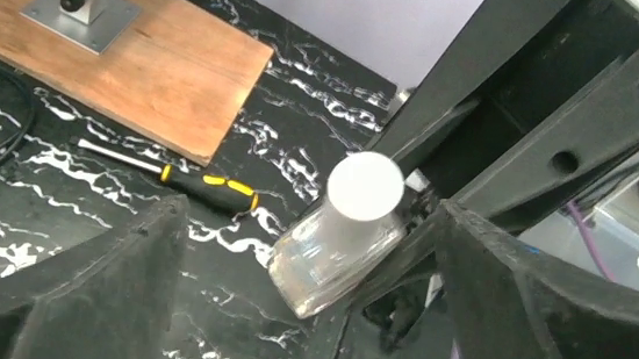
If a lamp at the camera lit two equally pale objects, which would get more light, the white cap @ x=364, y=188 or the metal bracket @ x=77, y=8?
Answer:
the white cap
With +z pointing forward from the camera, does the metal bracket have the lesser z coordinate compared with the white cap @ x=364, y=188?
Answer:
no
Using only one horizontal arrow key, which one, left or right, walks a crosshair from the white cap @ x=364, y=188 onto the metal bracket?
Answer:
left
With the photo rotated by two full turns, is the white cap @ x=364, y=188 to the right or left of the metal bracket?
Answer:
right
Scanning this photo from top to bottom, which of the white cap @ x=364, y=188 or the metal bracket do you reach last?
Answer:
the white cap
